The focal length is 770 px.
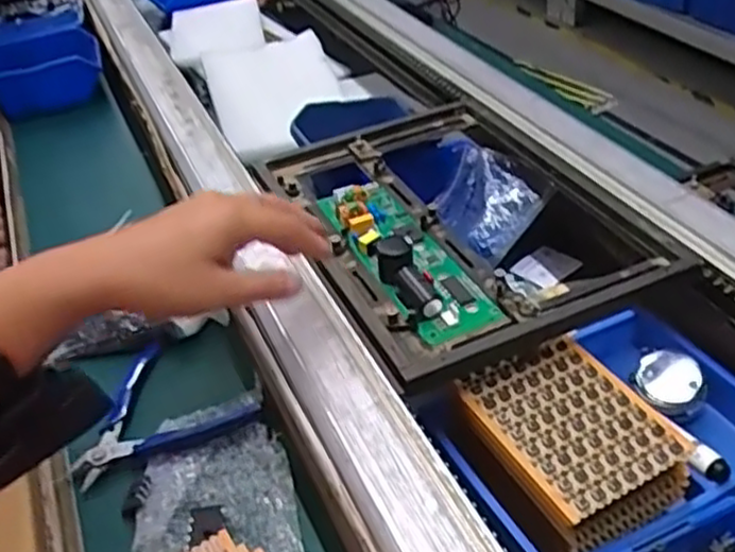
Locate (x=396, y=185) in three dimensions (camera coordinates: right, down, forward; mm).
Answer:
(24, -76, 638)

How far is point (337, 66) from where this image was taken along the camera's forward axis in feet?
3.518

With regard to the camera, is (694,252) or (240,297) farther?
(694,252)

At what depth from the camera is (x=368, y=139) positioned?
0.692m

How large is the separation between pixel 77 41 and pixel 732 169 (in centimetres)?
85.1

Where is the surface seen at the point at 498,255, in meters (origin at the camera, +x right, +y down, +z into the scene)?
(0.113, -0.018, 0.661)

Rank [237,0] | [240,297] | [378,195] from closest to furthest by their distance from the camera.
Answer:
1. [240,297]
2. [378,195]
3. [237,0]

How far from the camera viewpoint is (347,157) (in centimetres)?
68.3

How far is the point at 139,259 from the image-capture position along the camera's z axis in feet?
1.268

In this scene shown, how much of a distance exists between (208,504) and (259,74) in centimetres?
78.1

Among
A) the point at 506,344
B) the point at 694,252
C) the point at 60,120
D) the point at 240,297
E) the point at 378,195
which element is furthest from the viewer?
the point at 60,120

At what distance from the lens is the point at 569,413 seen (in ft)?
1.489

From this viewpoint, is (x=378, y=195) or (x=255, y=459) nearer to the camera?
(x=255, y=459)

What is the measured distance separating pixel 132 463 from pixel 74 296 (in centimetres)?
15.2

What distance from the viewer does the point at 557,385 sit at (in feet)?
1.543

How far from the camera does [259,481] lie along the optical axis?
465 mm

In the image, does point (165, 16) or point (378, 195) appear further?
point (165, 16)

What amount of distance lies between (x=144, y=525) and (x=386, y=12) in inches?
33.53

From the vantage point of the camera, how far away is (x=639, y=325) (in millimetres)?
573

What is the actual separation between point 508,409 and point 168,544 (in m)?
0.213

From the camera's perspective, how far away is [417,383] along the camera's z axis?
442 millimetres

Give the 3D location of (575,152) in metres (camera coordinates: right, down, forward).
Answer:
(0.173, -0.103, 0.636)

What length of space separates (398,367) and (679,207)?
25.4 centimetres
